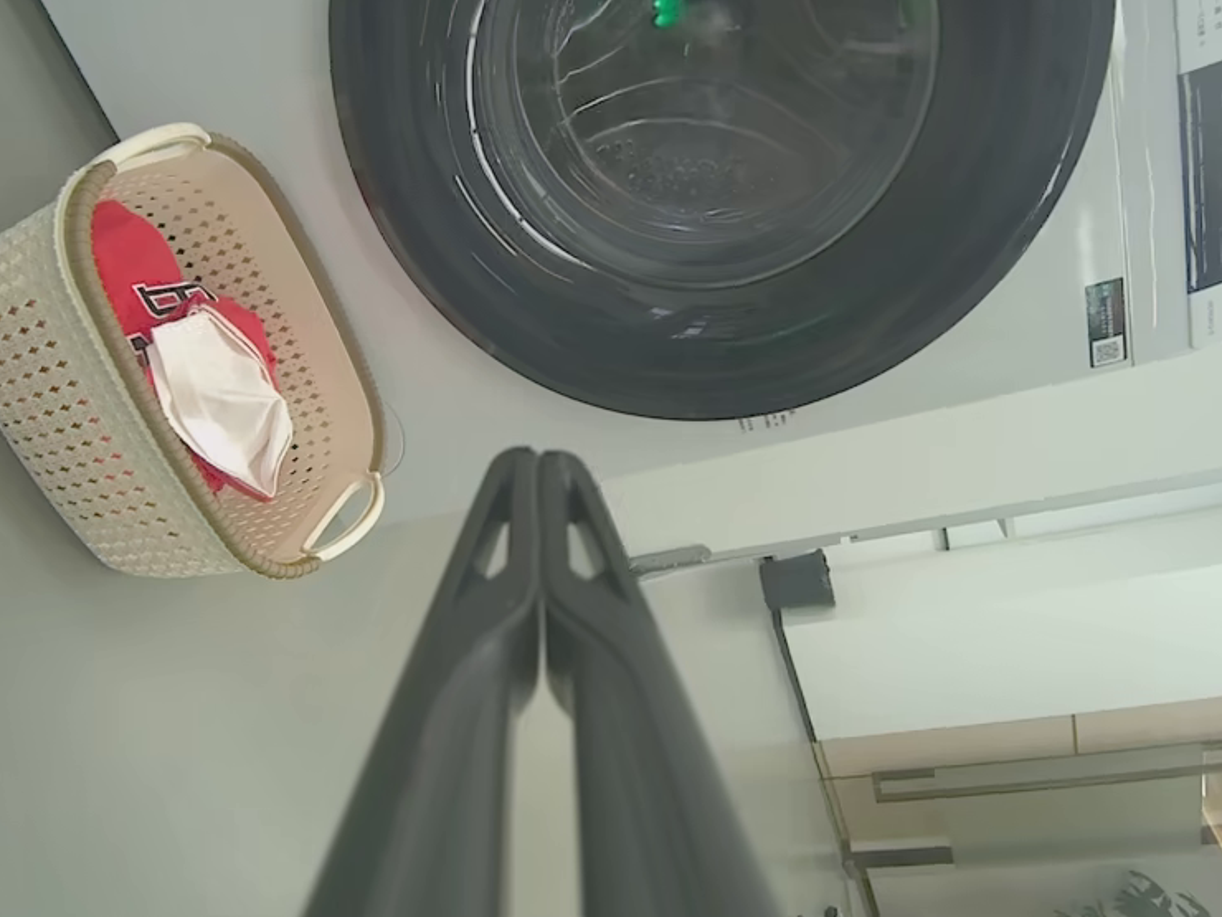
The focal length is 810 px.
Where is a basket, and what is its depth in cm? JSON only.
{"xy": [56, 374], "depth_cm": 42.7}
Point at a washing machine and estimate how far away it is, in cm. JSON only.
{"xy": [762, 68], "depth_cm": 52.7}
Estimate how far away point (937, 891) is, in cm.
380.5
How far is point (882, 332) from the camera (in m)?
0.527
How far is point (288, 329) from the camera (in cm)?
62.4
